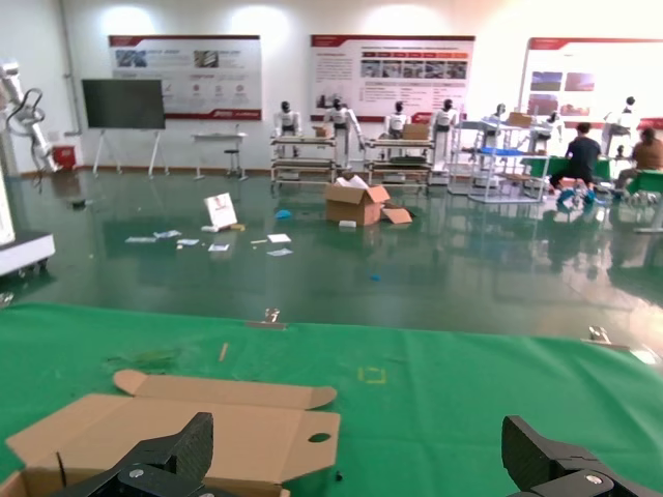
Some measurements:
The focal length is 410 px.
[request] depth of the point at (219, 130)
Reply in plain English.
[reply] Around 6.57 m.
[request] If I drew a straight line from the point at (532, 40) to the point at (219, 130), how long would it be? Reply in plain English.
[reply] ~4.89 m
[request] Report the depth value at the point at (313, 88). Reply in plain English.
[reply] 6.34 m.
[request] Which one is farther, camera-wise: the point at (591, 430) or the point at (531, 70)? Reply in plain English.
[reply] The point at (531, 70), I'd say.
[request] I'm wondering how far the point at (591, 430) is from the point at (531, 70). Reply in plain English.
[reply] It's about 6.50 m.
[request] Tell me how far into the scene the point at (532, 40) sits, measured from the camera. Reply in plain English.
[reply] About 5.71 m.
[request] what depth is the point at (181, 137) at
Reply in plain English.
[reply] 6.62 m.
